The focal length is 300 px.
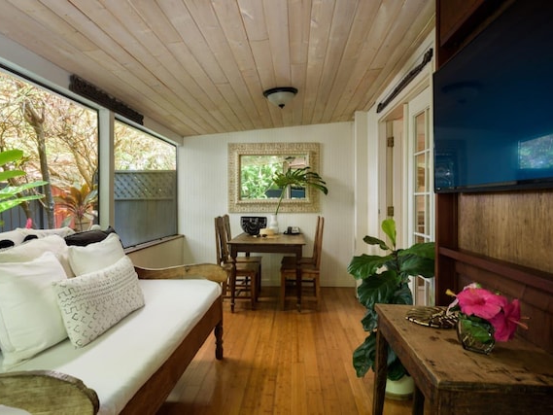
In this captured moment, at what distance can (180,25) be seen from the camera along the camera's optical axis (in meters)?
1.75

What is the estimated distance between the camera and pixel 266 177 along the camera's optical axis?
436 cm

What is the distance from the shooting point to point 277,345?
253 cm

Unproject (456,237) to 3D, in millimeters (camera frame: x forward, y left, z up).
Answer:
(1565, -940, -157)

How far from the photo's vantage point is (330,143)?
4308mm

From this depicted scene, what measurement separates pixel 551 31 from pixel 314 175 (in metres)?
3.34

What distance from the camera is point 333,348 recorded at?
8.13ft

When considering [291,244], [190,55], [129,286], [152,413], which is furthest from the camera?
[291,244]

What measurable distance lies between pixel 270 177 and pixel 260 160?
281mm

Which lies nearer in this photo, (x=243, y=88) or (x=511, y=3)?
(x=511, y=3)

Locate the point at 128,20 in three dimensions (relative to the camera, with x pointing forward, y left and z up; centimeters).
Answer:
(167, 80, 101)

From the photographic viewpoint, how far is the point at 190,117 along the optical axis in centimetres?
353

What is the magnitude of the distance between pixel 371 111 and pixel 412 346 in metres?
3.13

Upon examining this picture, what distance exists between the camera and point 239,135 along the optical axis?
4.42 meters

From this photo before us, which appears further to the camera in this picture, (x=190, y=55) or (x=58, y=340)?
(x=190, y=55)

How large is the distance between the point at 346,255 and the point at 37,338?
3624mm

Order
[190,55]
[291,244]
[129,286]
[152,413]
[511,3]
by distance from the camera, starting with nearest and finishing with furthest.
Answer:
[511,3], [152,413], [129,286], [190,55], [291,244]

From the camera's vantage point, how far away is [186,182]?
14.8 feet

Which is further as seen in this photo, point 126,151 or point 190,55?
point 126,151

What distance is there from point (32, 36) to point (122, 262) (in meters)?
1.39

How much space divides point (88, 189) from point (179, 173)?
1.85 metres

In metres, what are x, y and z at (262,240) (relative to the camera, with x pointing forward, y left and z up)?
(3.46, 0.15, -0.38)

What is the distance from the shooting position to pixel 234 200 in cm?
441
